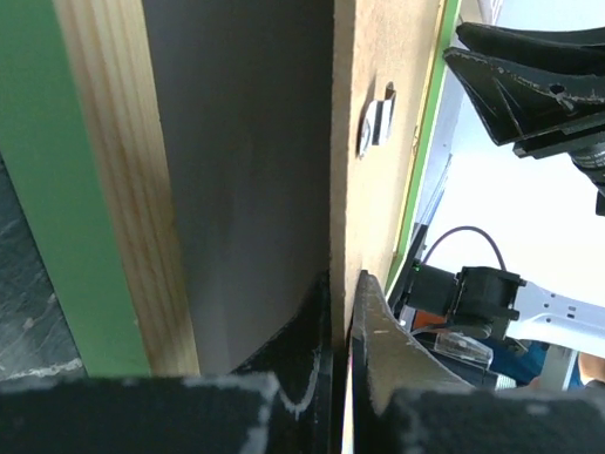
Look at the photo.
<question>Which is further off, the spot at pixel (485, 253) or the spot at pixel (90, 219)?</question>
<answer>the spot at pixel (485, 253)</answer>
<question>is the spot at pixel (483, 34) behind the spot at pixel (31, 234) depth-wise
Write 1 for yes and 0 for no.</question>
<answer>1</answer>
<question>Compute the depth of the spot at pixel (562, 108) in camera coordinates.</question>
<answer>31.9 centimetres</answer>
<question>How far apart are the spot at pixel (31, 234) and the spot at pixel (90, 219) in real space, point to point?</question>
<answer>1.4 centimetres</answer>
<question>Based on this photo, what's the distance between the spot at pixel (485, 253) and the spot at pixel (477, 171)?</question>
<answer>17.9 centimetres</answer>
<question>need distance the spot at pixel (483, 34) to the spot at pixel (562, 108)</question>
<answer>7.9 centimetres</answer>
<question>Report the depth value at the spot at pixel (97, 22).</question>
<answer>7.6 centimetres</answer>
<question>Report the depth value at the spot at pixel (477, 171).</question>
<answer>88.6 centimetres</answer>
